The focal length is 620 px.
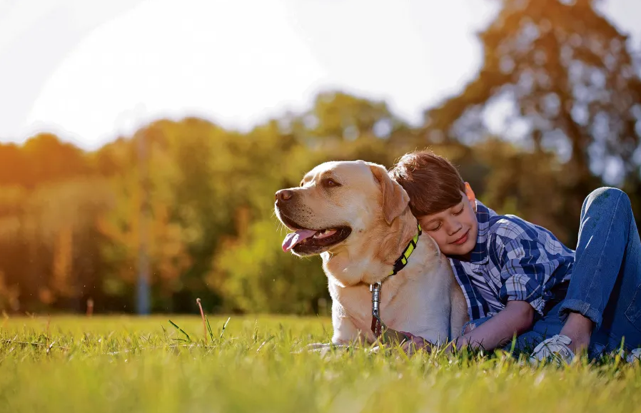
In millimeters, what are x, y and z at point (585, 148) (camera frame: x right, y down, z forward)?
(7585, -1654, 17483)

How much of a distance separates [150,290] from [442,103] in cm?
1534

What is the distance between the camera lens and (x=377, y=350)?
3.14m

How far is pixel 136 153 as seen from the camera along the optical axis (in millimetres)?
30038

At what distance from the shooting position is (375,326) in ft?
12.3

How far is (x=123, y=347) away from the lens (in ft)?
11.2

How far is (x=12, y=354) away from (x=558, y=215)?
16124 millimetres

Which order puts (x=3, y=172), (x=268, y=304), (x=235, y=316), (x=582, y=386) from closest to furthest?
(x=582, y=386) < (x=235, y=316) < (x=268, y=304) < (x=3, y=172)

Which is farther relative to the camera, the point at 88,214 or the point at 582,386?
the point at 88,214

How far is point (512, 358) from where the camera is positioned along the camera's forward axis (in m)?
2.92

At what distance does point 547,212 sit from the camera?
16935 mm

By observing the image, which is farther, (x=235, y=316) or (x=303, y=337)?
(x=235, y=316)

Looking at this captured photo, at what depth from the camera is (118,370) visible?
2257 millimetres

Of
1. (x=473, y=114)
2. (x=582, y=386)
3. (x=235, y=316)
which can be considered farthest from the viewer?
(x=473, y=114)

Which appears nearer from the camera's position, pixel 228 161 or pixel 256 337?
pixel 256 337

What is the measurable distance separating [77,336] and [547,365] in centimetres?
299

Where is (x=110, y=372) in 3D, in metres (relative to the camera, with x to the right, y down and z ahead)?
(-0.76, 0.60, 2.24)

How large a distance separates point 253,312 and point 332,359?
13.1 metres

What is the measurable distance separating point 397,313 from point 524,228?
0.94m

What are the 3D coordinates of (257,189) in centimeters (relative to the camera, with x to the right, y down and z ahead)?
(-221, -60, 2156)

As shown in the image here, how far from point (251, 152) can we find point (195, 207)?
3.75m

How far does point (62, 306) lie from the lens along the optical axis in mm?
24239

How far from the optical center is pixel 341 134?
34464 millimetres
